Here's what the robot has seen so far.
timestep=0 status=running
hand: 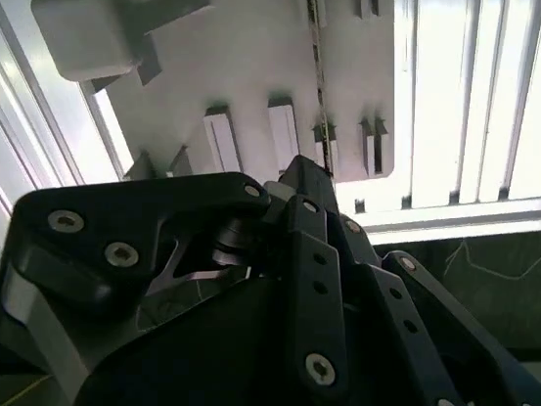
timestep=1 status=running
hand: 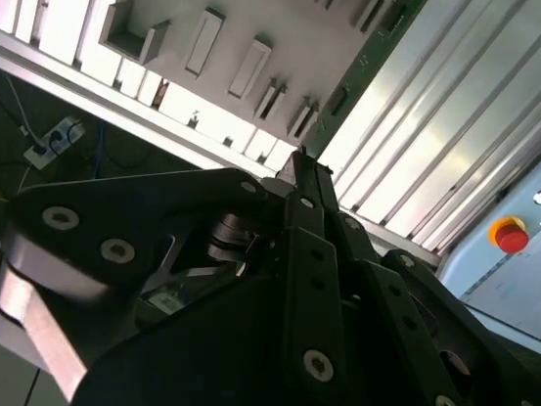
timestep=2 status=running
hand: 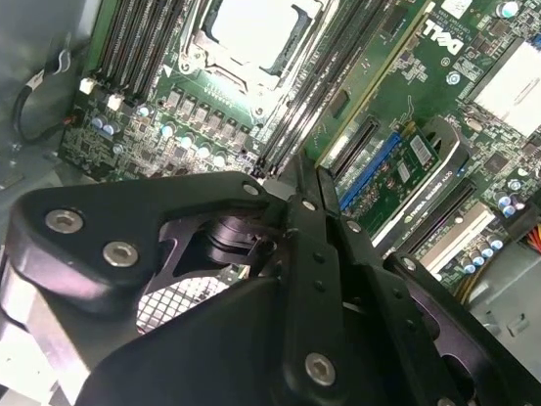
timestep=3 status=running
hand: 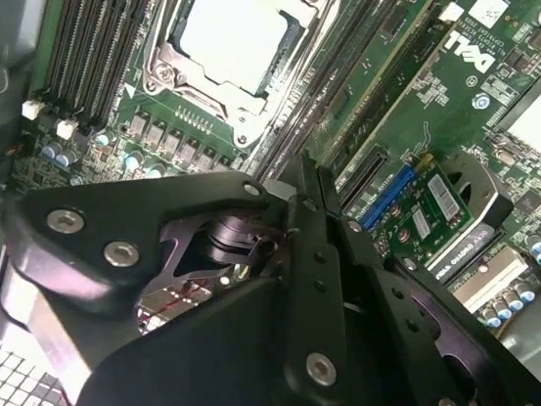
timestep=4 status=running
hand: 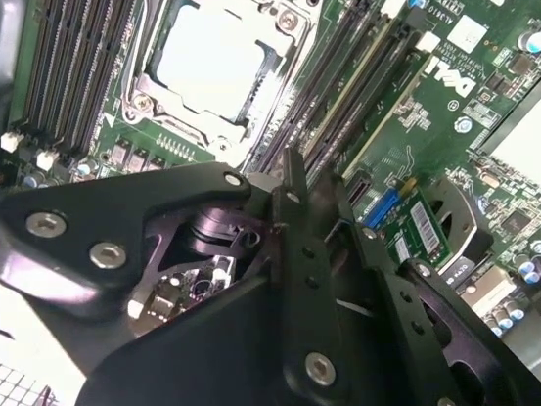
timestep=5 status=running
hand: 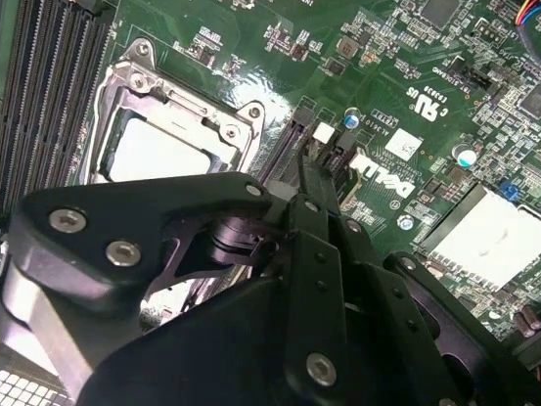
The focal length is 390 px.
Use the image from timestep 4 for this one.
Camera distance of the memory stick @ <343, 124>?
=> 7.6 inches
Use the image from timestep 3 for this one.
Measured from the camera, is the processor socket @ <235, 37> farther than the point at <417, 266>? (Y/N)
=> Y
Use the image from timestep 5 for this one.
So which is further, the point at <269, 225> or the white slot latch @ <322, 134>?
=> the white slot latch @ <322, 134>
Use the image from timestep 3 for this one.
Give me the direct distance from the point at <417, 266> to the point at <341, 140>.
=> 3.9 inches
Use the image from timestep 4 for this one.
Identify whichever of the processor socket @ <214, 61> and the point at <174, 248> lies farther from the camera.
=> the processor socket @ <214, 61>
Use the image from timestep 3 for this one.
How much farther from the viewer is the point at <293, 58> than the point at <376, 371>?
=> 4.3 inches
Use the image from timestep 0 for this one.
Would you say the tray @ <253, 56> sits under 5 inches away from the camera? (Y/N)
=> N
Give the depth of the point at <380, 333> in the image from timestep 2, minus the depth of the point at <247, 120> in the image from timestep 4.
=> -4.3 inches
